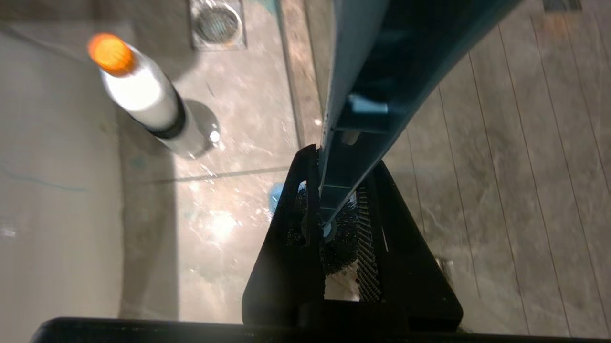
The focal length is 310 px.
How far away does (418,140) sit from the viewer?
0.56m

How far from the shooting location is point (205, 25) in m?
0.53

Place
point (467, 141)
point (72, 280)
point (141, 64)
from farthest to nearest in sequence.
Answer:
1. point (467, 141)
2. point (72, 280)
3. point (141, 64)

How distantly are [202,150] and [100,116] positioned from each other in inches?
6.34

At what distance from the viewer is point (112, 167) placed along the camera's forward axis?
46.9cm

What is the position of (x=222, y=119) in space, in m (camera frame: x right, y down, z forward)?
(-0.141, -0.090, 0.516)

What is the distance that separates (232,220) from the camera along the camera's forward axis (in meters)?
0.49

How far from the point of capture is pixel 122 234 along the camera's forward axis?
18.07 inches

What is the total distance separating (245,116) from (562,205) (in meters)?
0.60

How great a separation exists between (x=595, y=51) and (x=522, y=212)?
397mm

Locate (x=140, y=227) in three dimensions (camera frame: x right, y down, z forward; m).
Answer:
(-0.253, 0.084, 0.465)

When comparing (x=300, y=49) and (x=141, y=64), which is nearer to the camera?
(x=141, y=64)

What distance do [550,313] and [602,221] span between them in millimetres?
207

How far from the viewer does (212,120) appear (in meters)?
0.51

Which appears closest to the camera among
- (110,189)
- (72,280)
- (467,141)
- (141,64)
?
(141,64)

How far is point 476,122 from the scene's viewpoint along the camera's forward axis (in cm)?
57.6

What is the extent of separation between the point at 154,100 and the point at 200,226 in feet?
0.79

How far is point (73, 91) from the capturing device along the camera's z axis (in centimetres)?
42.9

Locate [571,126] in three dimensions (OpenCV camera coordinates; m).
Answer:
(0.523, -0.091, 0.593)

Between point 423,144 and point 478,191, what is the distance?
0.13 metres

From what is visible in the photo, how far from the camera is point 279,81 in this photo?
54.7cm

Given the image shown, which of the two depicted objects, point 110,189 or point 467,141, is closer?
point 110,189

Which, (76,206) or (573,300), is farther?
(573,300)
